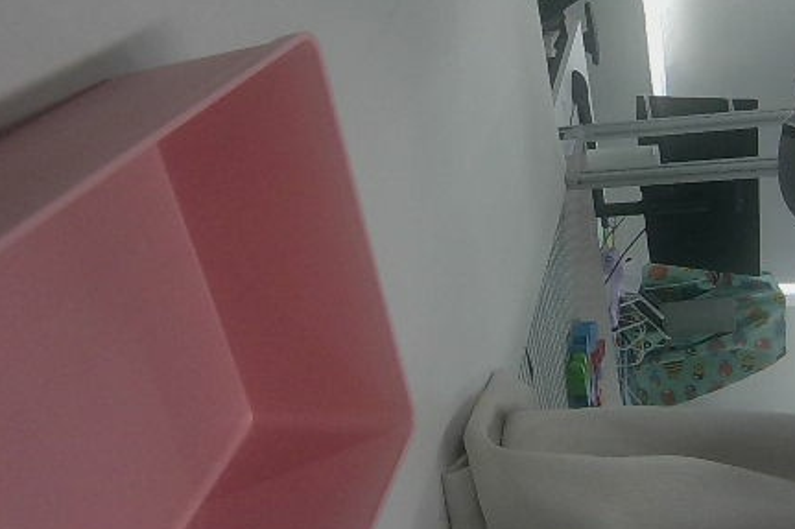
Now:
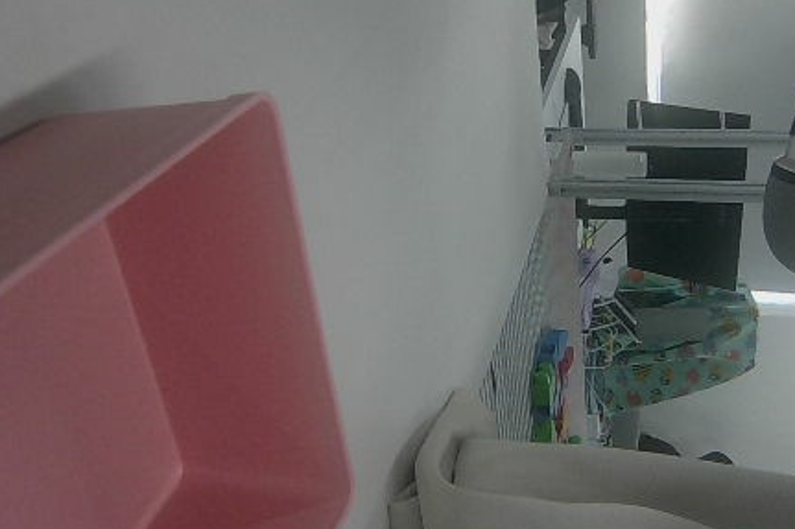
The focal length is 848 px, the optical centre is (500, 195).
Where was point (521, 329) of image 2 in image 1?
[551, 321]
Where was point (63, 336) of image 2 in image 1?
[139, 279]
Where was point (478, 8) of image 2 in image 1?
[484, 2]
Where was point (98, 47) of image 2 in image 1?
[149, 16]
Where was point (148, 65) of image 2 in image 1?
[193, 36]
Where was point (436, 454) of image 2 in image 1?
[483, 424]
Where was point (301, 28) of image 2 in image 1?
[324, 10]
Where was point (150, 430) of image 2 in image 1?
[220, 376]
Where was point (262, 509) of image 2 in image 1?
[331, 443]
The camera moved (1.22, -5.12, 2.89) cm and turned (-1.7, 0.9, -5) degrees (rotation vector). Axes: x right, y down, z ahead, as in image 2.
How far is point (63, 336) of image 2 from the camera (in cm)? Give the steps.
Match in image 1: (139, 279)
Lens distortion: small
With the camera's turn undone = (139, 279) rotated by (1.7, -0.9, 5) degrees = (119, 222)
Disparity in y = 222 - 336 = -114 px
Pixels from centre = 222 - 195 = 27 px
Depth = (focal length * move down - pixels from centre * move ahead) / disparity = (848 * (-5.12) - 27 * 2.89) / (-114) = (-4341.76 - 78.03) / (-114) = -4419.79 / (-114) = 38.8 cm
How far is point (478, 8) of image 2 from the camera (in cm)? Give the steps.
Match in image 1: (484, 2)
Lens distortion: small
With the camera's turn undone = (484, 2) rotated by (1.7, -0.9, 5) degrees = (489, -26)
Disparity in y = -26 - 8 = -34 px
Pixels from centre = -26 - 195 = -221 px
Depth = (focal length * move down - pixels from centre * move ahead) / disparity = (848 * (-5.12) - (-221) * 2.89) / (-34) = (-4341.76 - (-638.69)) / (-34) = -3703.07 / (-34) = 108.9 cm
